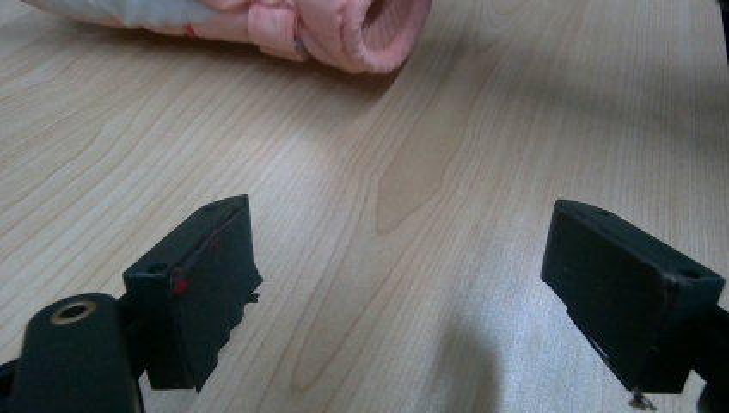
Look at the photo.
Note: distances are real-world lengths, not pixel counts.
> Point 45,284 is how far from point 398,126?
~143 mm
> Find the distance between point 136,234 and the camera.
~133 mm
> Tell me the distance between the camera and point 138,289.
~63 mm
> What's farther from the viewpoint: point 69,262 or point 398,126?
point 398,126
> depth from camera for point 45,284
~121 mm
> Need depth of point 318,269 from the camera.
~128 mm
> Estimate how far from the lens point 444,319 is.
~120 mm
